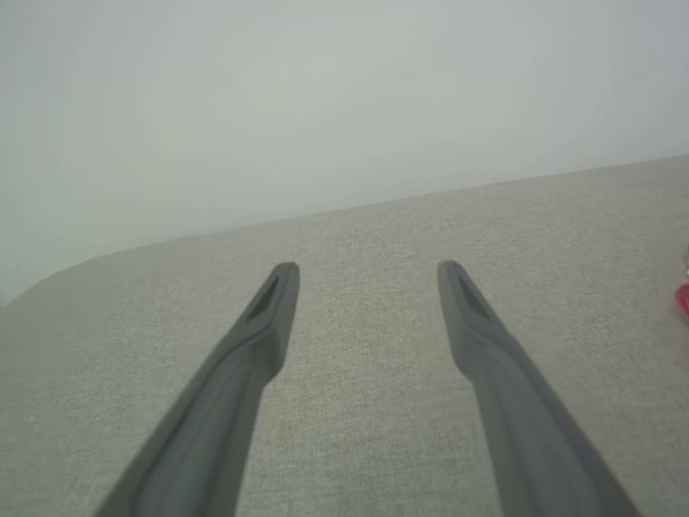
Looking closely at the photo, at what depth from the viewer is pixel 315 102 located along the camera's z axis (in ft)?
1.772

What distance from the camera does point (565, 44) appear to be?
0.485 meters

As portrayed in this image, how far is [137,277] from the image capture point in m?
0.388

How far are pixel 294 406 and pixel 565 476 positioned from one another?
0.178 m

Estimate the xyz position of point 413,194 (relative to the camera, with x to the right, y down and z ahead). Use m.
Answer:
(0.126, -0.115, 0.618)

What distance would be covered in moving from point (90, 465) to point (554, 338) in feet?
0.915

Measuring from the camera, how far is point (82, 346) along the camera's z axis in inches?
11.87

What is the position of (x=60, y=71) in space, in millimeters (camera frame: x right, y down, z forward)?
(-415, -274, 525)

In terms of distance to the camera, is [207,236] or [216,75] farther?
[216,75]

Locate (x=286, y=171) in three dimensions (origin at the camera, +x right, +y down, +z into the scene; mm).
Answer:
(-97, -147, 601)

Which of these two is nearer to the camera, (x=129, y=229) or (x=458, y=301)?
(x=458, y=301)

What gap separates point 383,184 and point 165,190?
374mm

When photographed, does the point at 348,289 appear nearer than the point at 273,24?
Yes

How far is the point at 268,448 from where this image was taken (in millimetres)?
192

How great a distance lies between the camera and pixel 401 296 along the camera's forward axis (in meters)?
0.262

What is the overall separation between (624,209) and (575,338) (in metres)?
0.185

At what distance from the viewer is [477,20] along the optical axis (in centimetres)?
47.3

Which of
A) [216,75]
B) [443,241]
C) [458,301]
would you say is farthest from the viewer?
[216,75]

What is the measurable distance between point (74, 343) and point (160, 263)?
12.1 cm

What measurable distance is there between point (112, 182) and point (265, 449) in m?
0.596

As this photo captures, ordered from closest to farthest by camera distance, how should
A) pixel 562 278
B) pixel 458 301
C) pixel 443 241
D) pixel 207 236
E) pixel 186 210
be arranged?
pixel 458 301 < pixel 562 278 < pixel 443 241 < pixel 207 236 < pixel 186 210

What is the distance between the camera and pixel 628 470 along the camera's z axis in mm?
143

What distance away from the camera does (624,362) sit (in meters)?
0.179
